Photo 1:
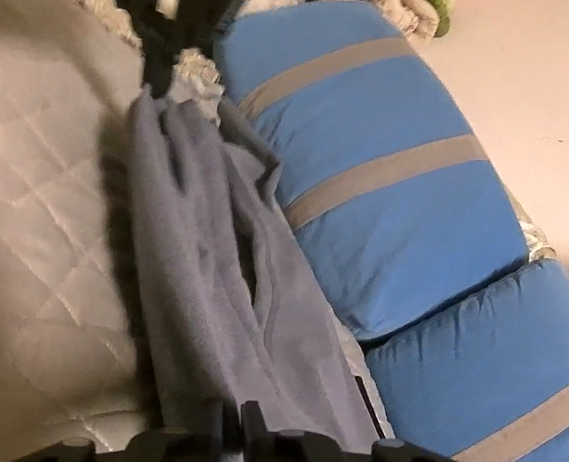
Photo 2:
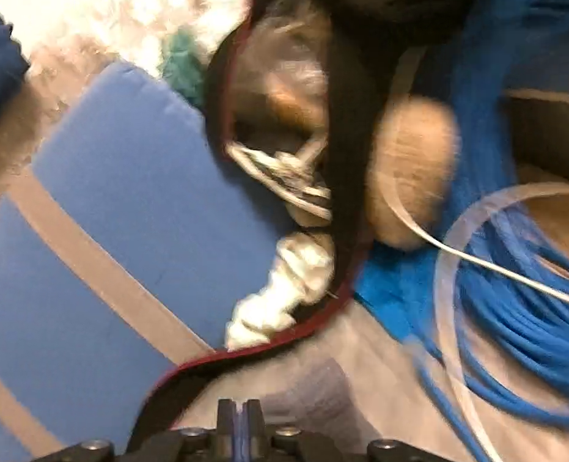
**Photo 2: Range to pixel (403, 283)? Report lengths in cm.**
28.0 centimetres

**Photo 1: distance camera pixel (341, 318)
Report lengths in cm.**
55.3 centimetres

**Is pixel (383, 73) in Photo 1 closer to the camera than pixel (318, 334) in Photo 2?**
no

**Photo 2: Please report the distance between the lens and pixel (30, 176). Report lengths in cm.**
40.9 centimetres

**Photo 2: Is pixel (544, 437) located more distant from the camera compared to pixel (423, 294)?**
no

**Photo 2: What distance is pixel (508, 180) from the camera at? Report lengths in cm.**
25.5 centimetres

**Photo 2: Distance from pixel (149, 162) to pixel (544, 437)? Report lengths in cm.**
39.4 centimetres

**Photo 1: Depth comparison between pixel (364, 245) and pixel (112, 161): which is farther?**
pixel (364, 245)

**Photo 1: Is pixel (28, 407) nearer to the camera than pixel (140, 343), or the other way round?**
pixel (28, 407)

